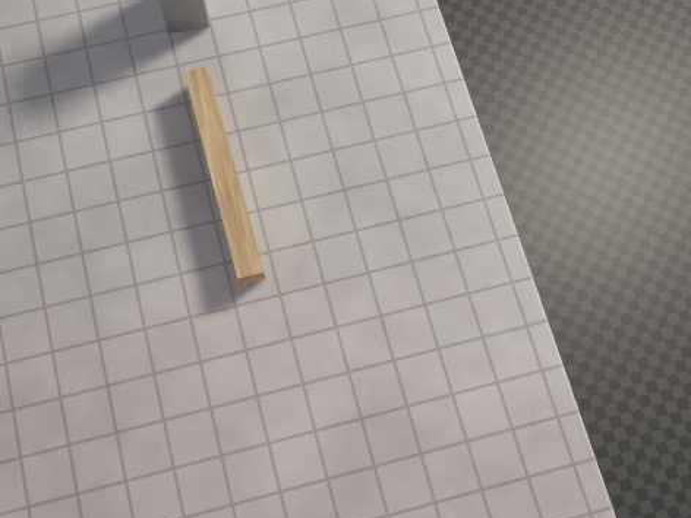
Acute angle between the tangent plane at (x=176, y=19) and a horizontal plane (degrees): 90
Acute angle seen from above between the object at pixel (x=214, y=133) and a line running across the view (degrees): 74
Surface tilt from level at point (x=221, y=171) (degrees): 0
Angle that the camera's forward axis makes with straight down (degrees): 16
